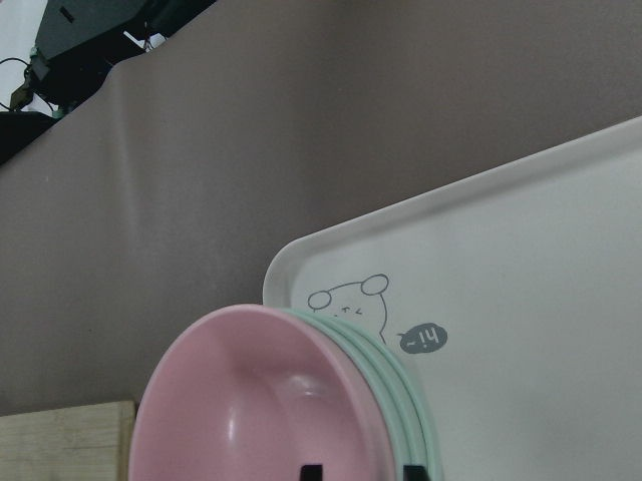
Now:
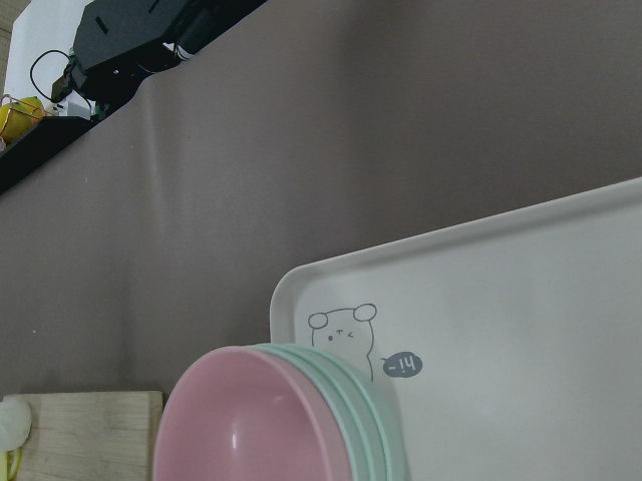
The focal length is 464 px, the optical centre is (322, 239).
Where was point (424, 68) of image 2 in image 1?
[428, 22]
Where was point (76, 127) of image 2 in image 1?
[36, 125]
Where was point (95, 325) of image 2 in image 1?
[55, 334]
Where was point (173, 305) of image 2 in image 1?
[146, 302]
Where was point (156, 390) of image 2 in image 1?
[127, 399]
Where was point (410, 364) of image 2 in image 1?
[433, 336]
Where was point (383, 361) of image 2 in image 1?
[400, 337]
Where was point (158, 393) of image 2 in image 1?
[130, 403]
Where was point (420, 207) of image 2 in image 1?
[433, 164]
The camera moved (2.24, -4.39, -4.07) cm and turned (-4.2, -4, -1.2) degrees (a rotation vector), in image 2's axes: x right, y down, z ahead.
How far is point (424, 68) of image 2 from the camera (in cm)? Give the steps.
Match in image 1: (428, 22)
Lens distortion: small
With the camera's turn undone = (428, 22) rotated by (4.2, 4, 1.2) degrees = (473, -23)
Parallax in y = -23 - 68 = -91 px
Pixels from centre = -23 - 239 = -262 px
Depth = (focal length * move down - pixels from centre * move ahead) / parallax = (464 * (-4.39) - (-262) * (-4.07)) / (-91) = (-2036.96 - 1066.34) / (-91) = -3103.3 / (-91) = 34.1 cm
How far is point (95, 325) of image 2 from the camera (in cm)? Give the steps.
Match in image 1: (55, 334)
Lens distortion: small
With the camera's turn undone = (55, 334) rotated by (4.2, 4, 1.2) degrees = (98, 291)
Parallax in y = 291 - 325 = -34 px
Pixels from centre = 291 - 239 = 52 px
Depth = (focal length * move down - pixels from centre * move ahead) / parallax = (464 * (-4.39) - 52 * (-4.07)) / (-34) = (-2036.96 - (-211.64)) / (-34) = -1825.32 / (-34) = 53.7 cm
